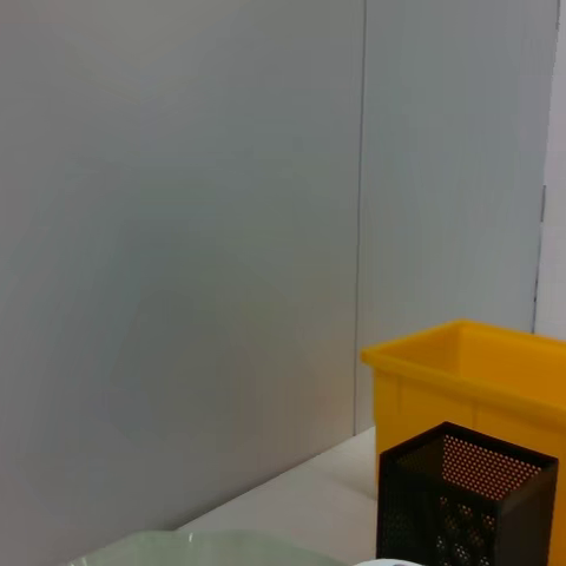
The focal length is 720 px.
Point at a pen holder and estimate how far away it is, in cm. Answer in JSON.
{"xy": [464, 508], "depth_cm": 37.5}
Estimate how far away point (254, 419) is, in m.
0.592
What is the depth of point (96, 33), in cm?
43.5
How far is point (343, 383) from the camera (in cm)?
67.5
